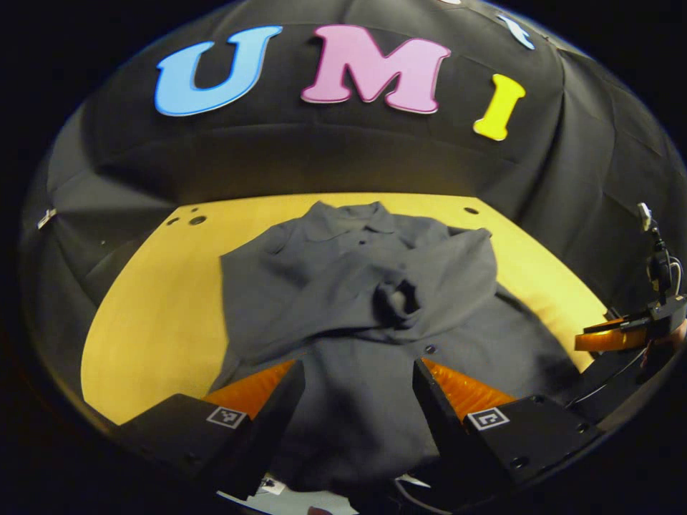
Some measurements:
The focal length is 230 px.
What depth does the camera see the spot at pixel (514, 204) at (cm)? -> 71.3
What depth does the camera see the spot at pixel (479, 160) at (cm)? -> 62.5
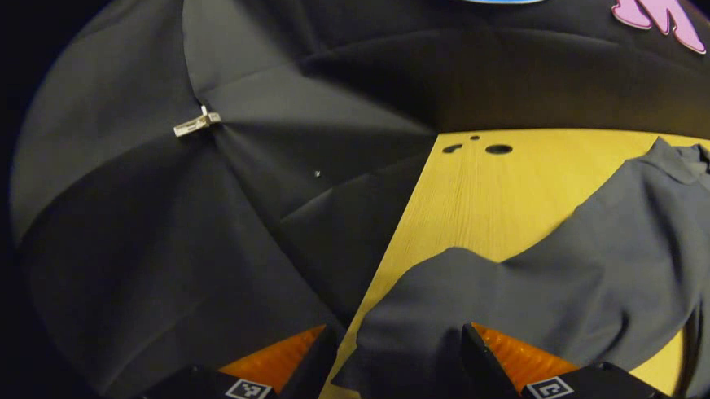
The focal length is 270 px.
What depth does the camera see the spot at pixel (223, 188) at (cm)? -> 49.2
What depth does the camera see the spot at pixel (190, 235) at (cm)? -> 42.7
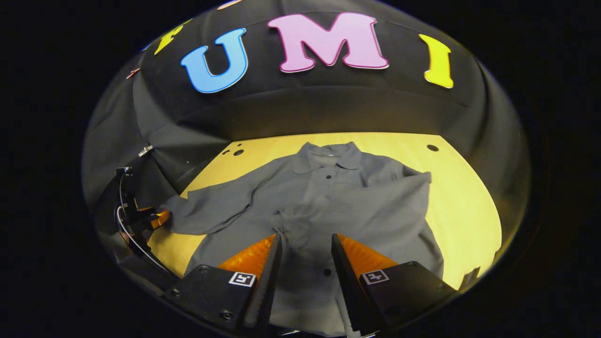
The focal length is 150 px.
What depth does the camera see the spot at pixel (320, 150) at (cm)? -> 52.8
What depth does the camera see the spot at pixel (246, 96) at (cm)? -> 49.7
